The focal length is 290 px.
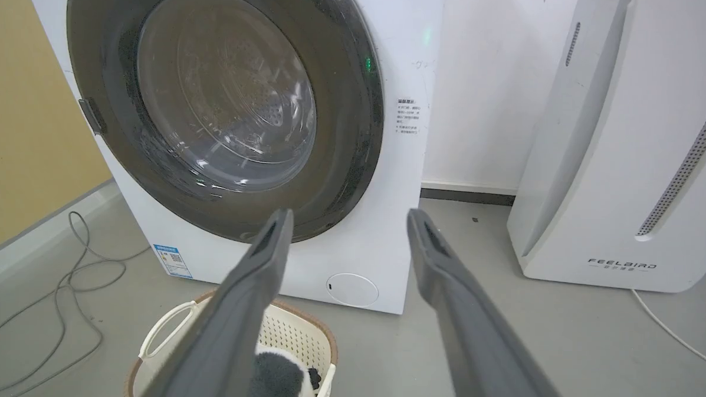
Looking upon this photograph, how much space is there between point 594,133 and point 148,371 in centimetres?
85.0

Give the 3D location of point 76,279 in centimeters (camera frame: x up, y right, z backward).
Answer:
(-23.2, -78.7, -77.8)

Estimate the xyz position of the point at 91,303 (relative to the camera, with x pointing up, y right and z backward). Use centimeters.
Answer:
(-27.2, -67.7, -70.9)

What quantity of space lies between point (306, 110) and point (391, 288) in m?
0.382

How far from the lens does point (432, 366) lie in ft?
1.887

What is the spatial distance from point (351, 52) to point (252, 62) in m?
0.189

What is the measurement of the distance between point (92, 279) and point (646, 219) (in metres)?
1.340

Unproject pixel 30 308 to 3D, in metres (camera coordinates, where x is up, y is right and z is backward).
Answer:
(-0.290, -0.845, -0.694)

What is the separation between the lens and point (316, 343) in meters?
0.490

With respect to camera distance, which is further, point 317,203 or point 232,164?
point 232,164

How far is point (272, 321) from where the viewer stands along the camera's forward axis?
1.740ft

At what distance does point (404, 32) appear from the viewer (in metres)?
0.336

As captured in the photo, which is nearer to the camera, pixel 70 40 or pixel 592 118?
pixel 70 40

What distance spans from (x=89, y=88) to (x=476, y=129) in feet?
2.977

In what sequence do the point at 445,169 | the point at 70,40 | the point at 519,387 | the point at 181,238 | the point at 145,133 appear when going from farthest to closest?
the point at 445,169 > the point at 181,238 > the point at 145,133 > the point at 70,40 > the point at 519,387

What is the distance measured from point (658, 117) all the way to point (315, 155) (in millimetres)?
558

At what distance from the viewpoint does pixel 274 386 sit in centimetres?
43.1

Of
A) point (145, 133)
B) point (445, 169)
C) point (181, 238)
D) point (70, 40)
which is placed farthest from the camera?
point (445, 169)

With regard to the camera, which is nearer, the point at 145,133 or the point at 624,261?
the point at 145,133

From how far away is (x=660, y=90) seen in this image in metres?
0.445

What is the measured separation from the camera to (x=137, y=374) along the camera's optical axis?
1.389ft

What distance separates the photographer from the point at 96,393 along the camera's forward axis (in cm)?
52.8

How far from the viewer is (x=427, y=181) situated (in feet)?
3.318
